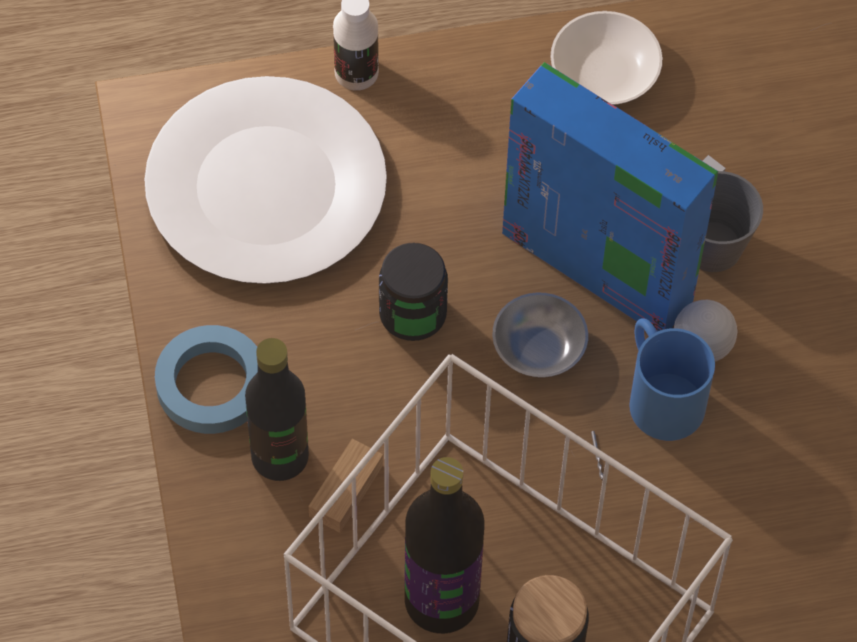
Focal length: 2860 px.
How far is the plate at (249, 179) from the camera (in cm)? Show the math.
Physical size ≈ 26.1 cm
Edge pixels: (145, 179), (386, 179)
Size in the image = 386 - 145 = 241 px
Depth = focal length · physical size / size in the image = 2860 · 26.1 / 241 = 309.7 cm
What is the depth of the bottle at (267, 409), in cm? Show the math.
Physical size ≈ 5.9 cm
Edge pixels: (246, 411), (306, 407)
Size in the image = √((306 - 246)² + (411 - 407)²) = 60 px
Depth = focal length · physical size / size in the image = 2860 · 5.9 / 60 = 281.2 cm
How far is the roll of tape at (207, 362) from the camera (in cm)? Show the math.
Physical size ≈ 12.0 cm
Edge pixels: (193, 431), (216, 325)
Size in the image = √((216 - 193)² + (431 - 325)²) = 108 px
Depth = focal length · physical size / size in the image = 2860 · 12.0 / 108 = 317.8 cm
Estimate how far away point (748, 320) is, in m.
3.047
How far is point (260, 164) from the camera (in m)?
3.128
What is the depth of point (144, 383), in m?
3.003
